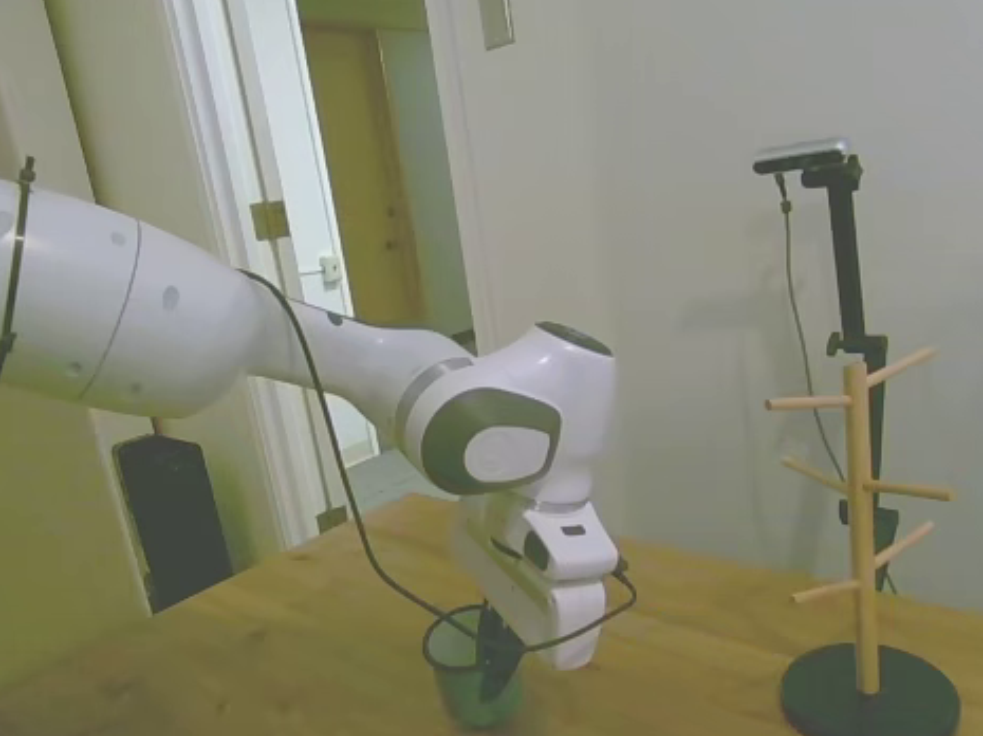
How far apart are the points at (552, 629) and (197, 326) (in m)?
0.36
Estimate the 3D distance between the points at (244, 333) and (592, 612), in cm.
34.1
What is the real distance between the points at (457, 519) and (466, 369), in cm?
22.0
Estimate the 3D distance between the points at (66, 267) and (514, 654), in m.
0.49
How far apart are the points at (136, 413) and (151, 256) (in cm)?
9.1
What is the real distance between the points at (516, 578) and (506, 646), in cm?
6.9
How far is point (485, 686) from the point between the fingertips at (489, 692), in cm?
1.7
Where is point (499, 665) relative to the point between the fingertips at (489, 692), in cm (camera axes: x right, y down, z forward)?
1.1, -3.5, -3.1
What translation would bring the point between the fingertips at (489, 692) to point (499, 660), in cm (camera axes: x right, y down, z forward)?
1.1, -4.0, -3.4
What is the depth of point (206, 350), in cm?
46.0
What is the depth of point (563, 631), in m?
0.64
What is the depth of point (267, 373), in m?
0.61
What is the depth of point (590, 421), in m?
0.65
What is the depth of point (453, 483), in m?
0.60
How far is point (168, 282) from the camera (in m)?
0.45
